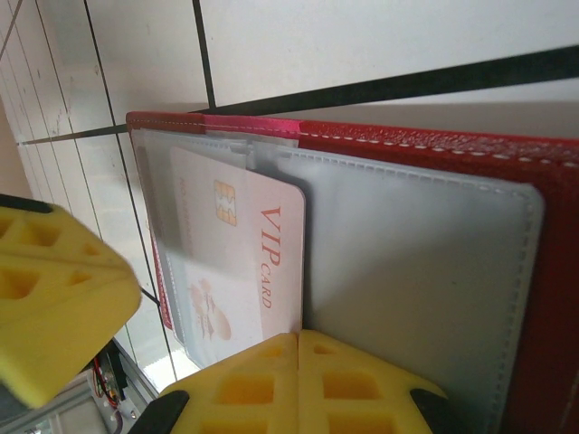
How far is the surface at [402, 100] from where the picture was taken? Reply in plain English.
I'd estimate 6.3 cm.
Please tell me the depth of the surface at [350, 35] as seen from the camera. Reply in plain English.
Close to 6.7 cm.
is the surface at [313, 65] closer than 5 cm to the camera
No
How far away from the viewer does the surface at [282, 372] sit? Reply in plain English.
Depth: 6.9 cm.
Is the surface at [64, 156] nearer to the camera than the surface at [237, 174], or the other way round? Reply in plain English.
I'd say the surface at [237, 174].
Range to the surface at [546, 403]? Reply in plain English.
The surface at [546, 403] sits about 5.4 cm away.
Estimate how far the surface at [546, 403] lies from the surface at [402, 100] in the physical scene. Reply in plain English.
Approximately 5.4 cm.
